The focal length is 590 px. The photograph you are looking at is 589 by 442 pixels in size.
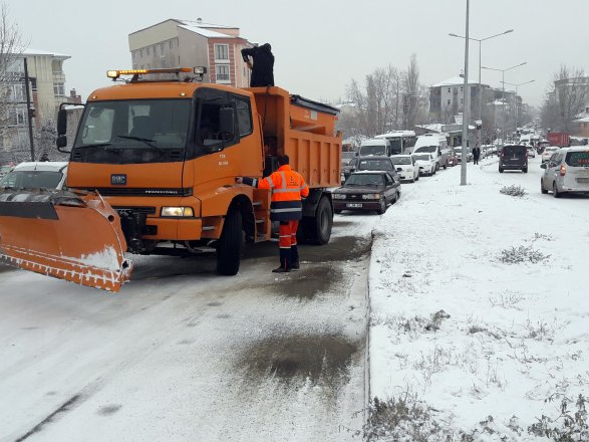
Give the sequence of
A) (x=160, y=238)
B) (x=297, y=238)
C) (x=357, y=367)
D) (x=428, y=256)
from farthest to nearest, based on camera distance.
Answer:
(x=297, y=238) > (x=428, y=256) > (x=160, y=238) > (x=357, y=367)

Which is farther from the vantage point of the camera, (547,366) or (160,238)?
(160,238)

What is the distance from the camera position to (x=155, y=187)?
25.1 ft

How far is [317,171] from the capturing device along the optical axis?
486 inches

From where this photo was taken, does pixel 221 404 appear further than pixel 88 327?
No

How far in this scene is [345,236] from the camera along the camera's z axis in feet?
44.6

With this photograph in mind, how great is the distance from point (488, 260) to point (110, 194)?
217 inches

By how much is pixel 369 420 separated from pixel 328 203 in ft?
30.4

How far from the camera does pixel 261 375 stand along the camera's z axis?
5007 mm

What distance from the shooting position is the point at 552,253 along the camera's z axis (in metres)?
8.86

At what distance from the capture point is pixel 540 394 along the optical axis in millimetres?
4007

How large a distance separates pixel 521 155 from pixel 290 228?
3556 cm

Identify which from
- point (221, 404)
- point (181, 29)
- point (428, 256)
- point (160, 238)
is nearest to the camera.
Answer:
point (221, 404)

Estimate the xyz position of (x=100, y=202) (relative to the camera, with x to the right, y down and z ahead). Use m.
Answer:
(-2.22, -0.21, 6.68)

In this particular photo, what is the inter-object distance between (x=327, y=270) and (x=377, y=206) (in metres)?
8.55

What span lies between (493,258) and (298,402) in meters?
5.36

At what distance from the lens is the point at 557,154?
73.8 ft

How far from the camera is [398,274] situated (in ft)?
26.8

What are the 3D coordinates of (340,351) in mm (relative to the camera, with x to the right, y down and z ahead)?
(441, 1243, 5632)

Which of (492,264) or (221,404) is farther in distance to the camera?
(492,264)

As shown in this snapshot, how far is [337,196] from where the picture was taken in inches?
711

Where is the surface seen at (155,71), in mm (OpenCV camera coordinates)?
(-2128, -2272, 8909)

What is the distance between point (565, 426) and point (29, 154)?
126 feet
